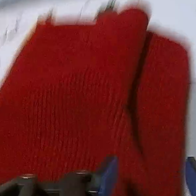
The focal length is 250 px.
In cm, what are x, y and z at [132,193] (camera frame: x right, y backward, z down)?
(2.8, -20.4, 8.3)

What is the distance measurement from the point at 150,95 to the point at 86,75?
0.262 ft

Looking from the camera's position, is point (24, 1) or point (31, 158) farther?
point (24, 1)

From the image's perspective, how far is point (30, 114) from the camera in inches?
11.01

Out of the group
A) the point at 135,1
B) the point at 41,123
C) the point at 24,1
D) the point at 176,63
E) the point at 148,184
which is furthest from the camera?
the point at 24,1

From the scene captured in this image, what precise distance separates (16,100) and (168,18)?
13.15 inches

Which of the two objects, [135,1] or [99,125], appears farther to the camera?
[135,1]

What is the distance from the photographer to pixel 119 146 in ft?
0.722

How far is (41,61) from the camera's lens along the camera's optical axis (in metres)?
0.326

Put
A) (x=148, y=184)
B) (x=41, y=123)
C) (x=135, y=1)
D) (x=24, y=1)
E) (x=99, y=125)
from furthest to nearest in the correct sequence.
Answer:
1. (x=24, y=1)
2. (x=135, y=1)
3. (x=41, y=123)
4. (x=99, y=125)
5. (x=148, y=184)

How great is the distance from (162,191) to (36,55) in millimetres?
244

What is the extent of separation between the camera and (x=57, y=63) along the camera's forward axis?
30.8 centimetres

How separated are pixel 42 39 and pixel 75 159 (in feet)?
0.674

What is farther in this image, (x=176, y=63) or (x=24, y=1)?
(x=24, y=1)

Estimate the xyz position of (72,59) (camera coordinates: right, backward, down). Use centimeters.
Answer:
(-3.1, -29.9, -4.6)

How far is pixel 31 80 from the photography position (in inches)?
11.93

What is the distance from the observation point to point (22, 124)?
0.923 feet

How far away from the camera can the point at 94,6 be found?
0.587 metres

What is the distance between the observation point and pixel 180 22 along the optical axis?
0.445m

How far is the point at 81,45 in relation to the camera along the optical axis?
31.8 cm

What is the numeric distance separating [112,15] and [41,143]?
0.215 metres

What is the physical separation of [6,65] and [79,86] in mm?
334

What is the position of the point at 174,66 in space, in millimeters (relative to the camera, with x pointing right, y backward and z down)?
(102, -322, -43)
